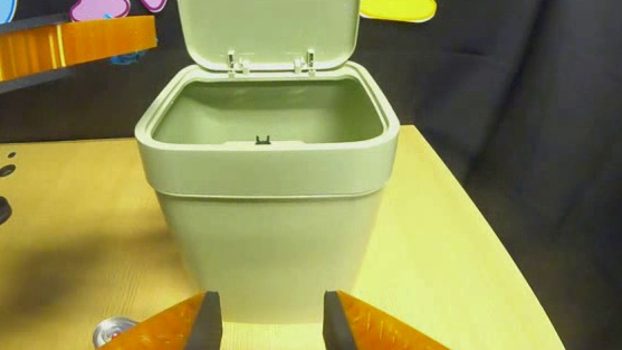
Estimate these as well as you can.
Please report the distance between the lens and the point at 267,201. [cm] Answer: approx. 26.2 cm
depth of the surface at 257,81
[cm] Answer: approx. 38.6 cm
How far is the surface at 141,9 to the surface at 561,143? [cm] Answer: approx. 86.5 cm
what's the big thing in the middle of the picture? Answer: it's a pale green bin with its hinged lid open.
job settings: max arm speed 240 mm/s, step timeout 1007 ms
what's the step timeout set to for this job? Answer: 1007 ms
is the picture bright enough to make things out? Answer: yes, it's brightly lit
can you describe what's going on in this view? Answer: a pale green bin with its lid open stands on a light wooden table, with dark fabric behind it. two gripper fingers with orange pads reach in from the bottom edge, and a small round metallic item sits near the left one. there are some colourful shapes along the top of the background.
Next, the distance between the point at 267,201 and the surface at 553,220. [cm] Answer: approx. 73.0 cm
